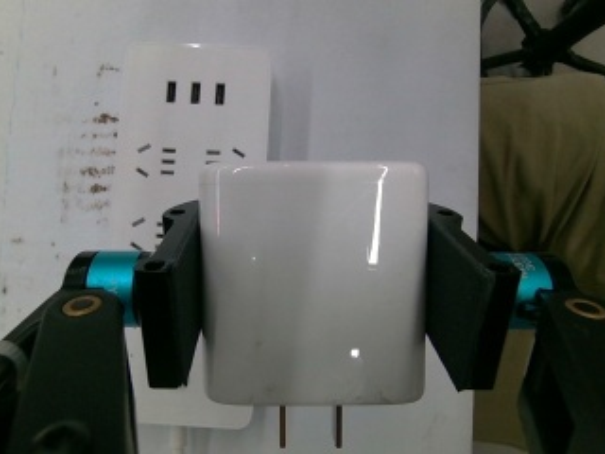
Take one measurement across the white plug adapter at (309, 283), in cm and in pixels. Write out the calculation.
Actual span ≈ 4.2 cm
Edge pixels: (205, 283), (424, 283)
Span in the image = 424 − 205 = 219 px
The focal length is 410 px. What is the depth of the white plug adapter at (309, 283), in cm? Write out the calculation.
Depth = focal length × actual span / span in the image = 410 × 4.2 / 219 = 7.9 cm
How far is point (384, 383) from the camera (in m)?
0.078
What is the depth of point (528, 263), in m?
0.072
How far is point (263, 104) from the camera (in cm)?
23.2
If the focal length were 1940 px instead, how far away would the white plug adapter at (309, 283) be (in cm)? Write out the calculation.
Depth = focal length × actual span / span in the image = 1940 × 4.2 / 219 = 37.2 cm
